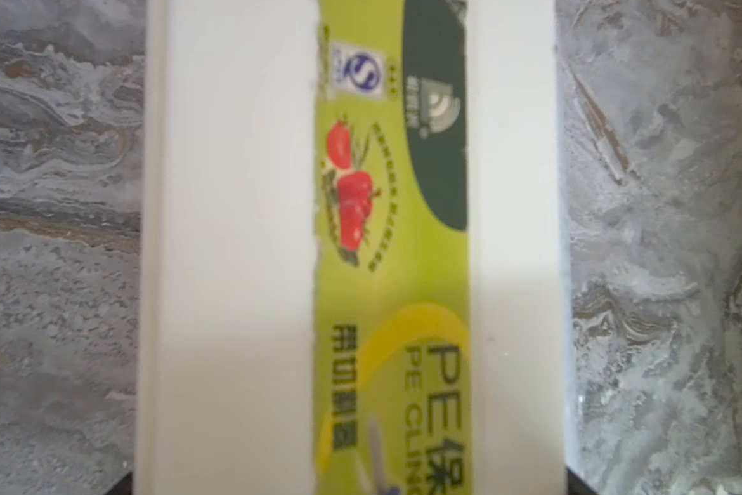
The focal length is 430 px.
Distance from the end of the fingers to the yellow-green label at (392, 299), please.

Approx. 2.0 in.

